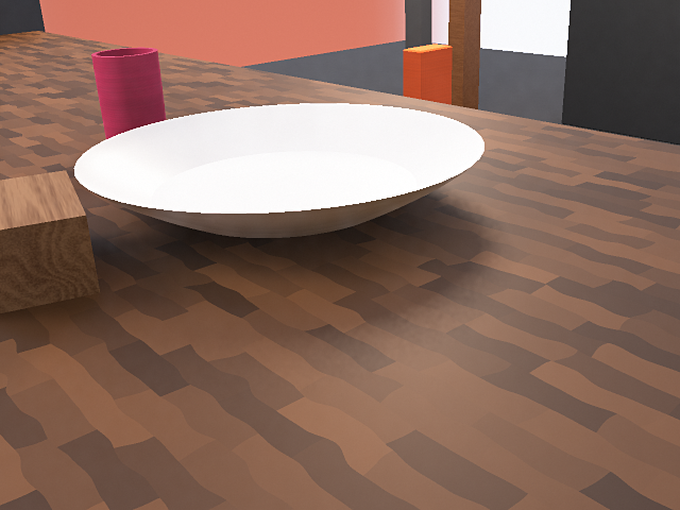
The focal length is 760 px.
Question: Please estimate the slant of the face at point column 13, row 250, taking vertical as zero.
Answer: 0 degrees

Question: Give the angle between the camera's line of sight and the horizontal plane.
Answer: 23 degrees

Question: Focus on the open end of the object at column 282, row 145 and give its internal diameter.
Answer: 23.0 cm

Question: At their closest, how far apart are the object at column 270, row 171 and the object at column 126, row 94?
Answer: 5.5 cm

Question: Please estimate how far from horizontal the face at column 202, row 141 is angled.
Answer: 32 degrees

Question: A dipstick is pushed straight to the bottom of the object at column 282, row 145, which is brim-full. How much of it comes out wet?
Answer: 2.5 cm

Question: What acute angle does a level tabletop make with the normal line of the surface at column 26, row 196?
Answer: 90 degrees

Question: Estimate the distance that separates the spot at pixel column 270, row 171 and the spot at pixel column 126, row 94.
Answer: 14.9 cm

